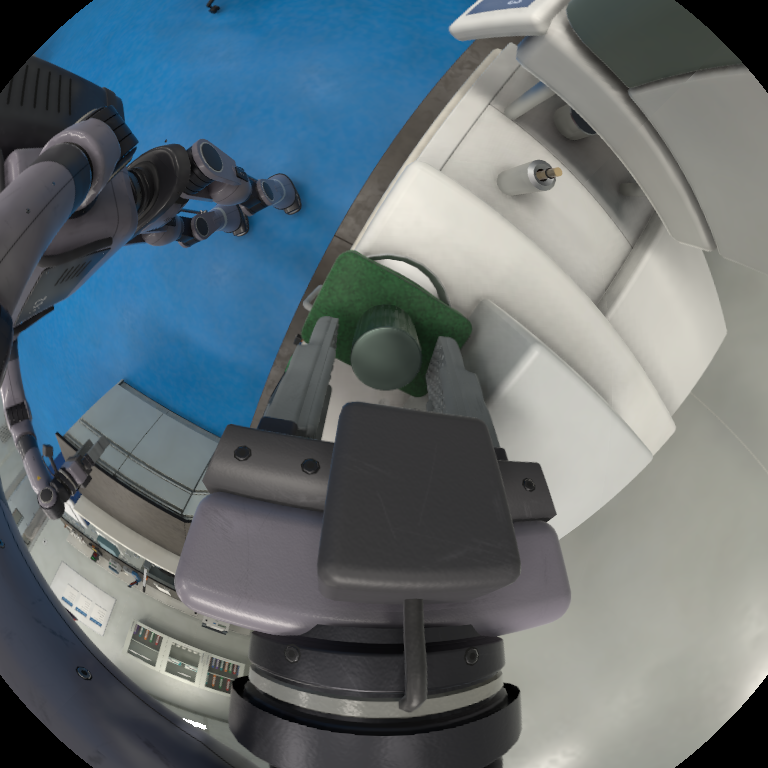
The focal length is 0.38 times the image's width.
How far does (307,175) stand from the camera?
111.7 cm

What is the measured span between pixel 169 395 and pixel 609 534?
2610 millimetres

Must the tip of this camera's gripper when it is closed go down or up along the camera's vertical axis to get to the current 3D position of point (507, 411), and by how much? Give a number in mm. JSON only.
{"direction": "down", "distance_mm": 34}

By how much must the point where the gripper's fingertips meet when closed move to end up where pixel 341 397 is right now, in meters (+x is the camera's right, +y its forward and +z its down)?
(-0.036, 0.085, 0.031)

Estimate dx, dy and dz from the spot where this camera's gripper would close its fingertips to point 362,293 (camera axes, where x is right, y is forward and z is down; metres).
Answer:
(-0.013, 0.005, -0.033)

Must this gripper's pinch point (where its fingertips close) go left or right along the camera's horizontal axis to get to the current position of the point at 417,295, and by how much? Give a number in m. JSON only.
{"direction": "right", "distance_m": 0.019}

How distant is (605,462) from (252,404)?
193.3cm

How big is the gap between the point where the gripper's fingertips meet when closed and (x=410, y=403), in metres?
0.082

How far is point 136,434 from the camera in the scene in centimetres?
145.6

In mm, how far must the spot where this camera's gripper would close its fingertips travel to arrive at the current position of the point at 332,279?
50

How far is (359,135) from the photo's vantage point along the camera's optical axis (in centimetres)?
101.7

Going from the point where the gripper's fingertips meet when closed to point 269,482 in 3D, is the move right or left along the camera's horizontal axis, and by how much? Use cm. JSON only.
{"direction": "left", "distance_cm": 2.7}

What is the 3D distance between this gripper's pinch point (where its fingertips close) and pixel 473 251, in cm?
9.8

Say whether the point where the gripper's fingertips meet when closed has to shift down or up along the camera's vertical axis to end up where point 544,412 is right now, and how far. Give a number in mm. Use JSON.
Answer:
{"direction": "down", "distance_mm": 35}

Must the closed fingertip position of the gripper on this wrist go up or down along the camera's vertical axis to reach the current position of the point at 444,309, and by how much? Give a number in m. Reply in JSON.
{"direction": "up", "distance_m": 0.025}

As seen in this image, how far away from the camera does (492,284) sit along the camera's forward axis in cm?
19.3

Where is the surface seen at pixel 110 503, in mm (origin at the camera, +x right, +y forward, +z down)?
(-1942, 1279, 848)

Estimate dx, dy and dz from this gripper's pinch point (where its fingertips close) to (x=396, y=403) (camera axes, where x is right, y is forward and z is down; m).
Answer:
(0.010, 0.089, 0.036)

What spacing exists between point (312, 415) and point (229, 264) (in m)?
1.617

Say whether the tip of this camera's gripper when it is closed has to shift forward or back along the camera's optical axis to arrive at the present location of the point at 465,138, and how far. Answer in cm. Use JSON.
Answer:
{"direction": "forward", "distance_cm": 2.0}
